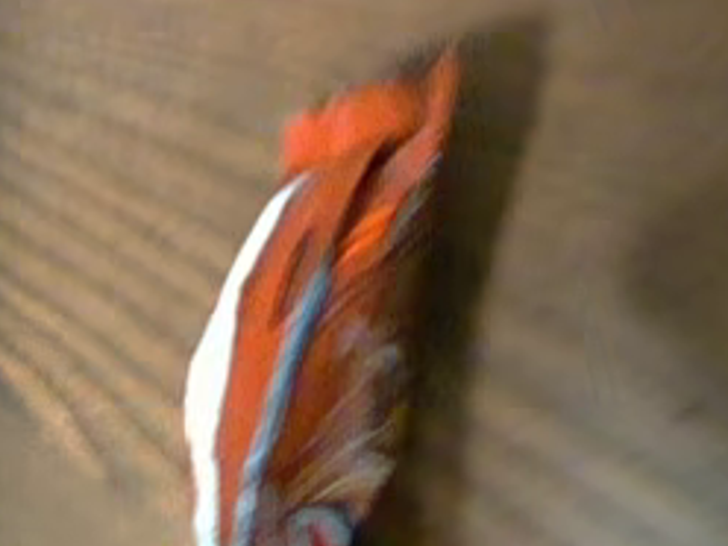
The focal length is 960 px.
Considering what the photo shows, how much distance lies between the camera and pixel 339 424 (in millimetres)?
150

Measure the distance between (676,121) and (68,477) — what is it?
18.2 centimetres

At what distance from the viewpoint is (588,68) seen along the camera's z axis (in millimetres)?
140

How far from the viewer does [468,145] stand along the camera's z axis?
0.510 ft

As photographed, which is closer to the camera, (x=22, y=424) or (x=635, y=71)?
(x=635, y=71)

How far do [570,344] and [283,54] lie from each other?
0.270 feet

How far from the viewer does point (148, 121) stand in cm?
21.8

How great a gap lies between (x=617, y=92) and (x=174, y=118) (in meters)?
0.106

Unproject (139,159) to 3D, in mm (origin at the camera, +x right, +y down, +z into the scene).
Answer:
(-50, -25, 220)

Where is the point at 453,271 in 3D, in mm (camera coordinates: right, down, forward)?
(15, 0, 157)

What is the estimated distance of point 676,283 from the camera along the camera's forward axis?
0.131 meters

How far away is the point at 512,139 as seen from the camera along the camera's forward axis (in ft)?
0.491

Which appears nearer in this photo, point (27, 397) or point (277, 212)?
point (277, 212)

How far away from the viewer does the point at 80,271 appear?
24.0cm

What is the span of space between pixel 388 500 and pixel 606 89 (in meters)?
0.079

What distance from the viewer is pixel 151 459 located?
0.723 ft

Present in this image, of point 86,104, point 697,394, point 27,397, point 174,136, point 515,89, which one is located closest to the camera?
point 697,394

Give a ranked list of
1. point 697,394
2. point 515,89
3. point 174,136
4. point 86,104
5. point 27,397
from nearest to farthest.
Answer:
point 697,394, point 515,89, point 174,136, point 86,104, point 27,397

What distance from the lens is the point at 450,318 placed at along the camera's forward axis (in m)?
0.158

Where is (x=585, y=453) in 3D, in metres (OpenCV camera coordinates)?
(0.033, 0.027, 0.141)

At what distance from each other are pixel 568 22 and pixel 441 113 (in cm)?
2.3

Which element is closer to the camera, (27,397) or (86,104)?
(86,104)

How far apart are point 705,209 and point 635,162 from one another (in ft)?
0.042
